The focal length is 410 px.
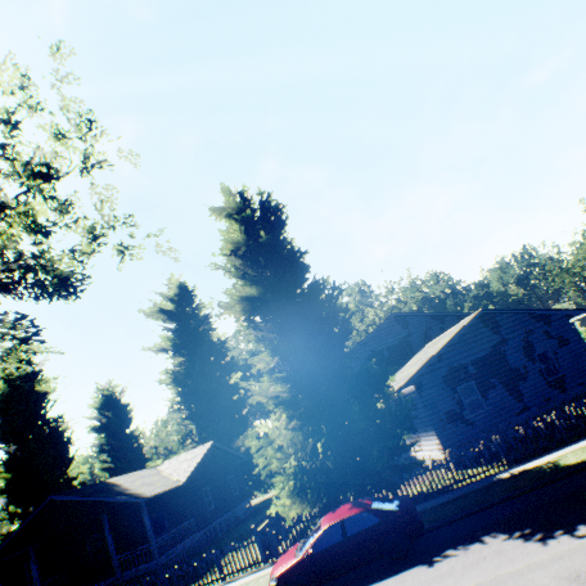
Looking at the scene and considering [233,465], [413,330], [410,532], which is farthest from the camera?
[233,465]

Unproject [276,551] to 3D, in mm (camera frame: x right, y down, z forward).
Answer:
(-612, 10733, 16349)

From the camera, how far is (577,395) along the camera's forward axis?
66.1ft

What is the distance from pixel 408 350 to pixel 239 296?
17613 mm

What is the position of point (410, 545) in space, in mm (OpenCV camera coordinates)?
(3569, 7687, 11655)

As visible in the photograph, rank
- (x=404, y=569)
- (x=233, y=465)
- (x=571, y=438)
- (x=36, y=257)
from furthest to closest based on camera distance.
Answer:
(x=233, y=465) → (x=571, y=438) → (x=404, y=569) → (x=36, y=257)

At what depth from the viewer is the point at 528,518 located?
9.86m

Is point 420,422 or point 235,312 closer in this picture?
point 235,312

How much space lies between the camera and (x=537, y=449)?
14892mm

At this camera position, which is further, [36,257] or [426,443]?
[426,443]

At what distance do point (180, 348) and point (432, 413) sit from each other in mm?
31295

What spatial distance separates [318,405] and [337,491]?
3.32 m

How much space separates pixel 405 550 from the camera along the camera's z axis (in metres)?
11.0

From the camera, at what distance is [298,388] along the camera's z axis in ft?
55.7

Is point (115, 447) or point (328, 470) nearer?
point (328, 470)

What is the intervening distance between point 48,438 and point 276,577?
3000 centimetres

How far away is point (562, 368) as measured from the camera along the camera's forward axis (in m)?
20.6

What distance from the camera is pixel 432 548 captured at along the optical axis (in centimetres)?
1074

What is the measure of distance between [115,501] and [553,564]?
24.1 meters

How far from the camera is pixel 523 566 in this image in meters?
7.77

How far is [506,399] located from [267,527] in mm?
13173

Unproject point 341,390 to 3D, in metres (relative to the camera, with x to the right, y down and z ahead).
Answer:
(2.10, 4.21, 17.04)

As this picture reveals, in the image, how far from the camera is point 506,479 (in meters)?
13.4
